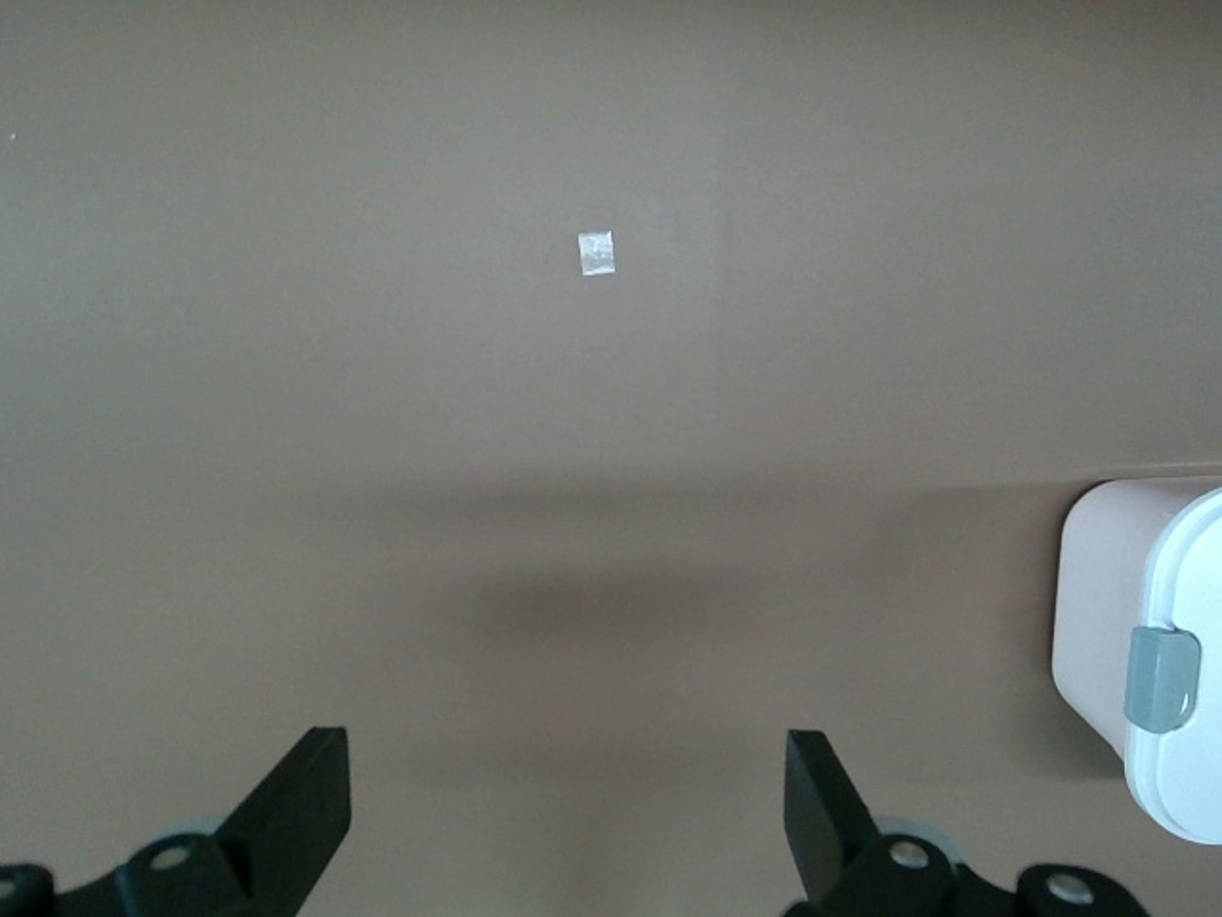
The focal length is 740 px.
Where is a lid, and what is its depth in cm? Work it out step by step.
Location: (1173, 705)
Edges: (1173, 518), (1173, 831)
Span in the image = 831 - 518 = 313 px
Physical span ≈ 20.4 cm
Distance from the camera = focal length * physical span / span in the image = 740 * 20.4 / 313 = 48.2 cm
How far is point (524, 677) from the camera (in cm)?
60.2
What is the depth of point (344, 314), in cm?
55.1
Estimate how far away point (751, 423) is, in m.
0.570
